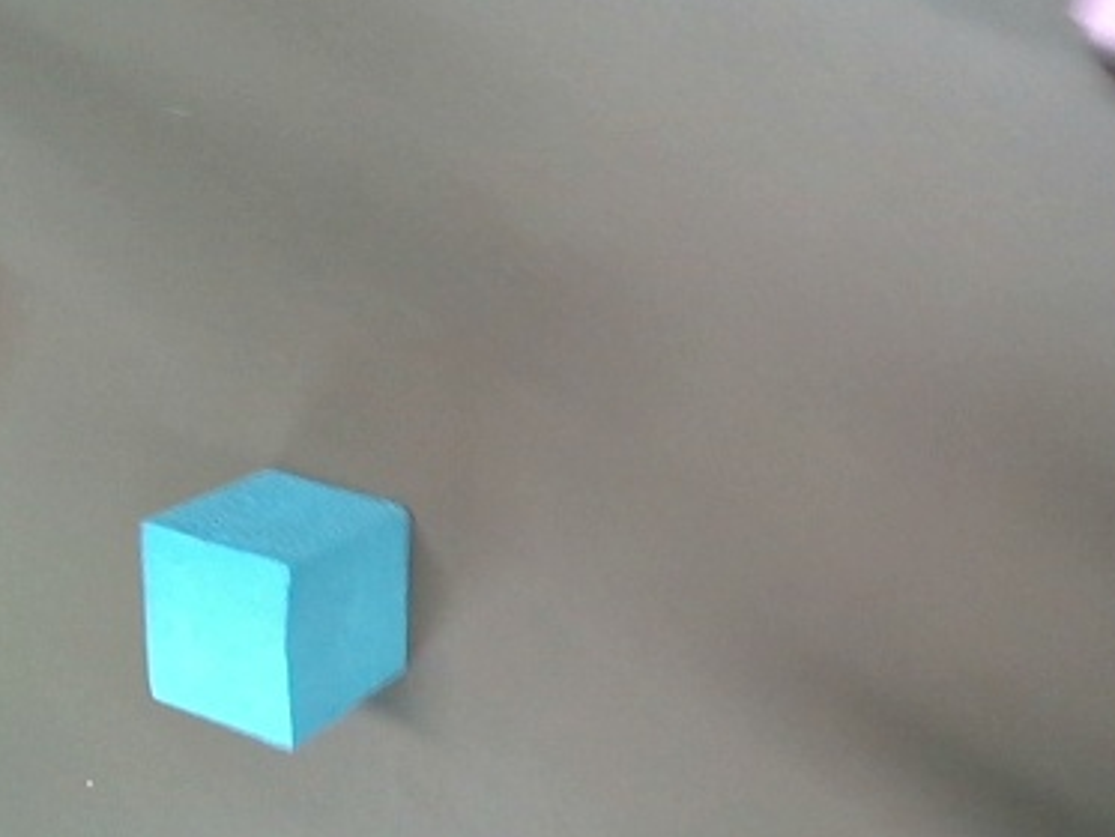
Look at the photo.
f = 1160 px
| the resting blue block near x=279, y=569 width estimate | 8.1 cm |
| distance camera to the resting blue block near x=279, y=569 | 34.1 cm |
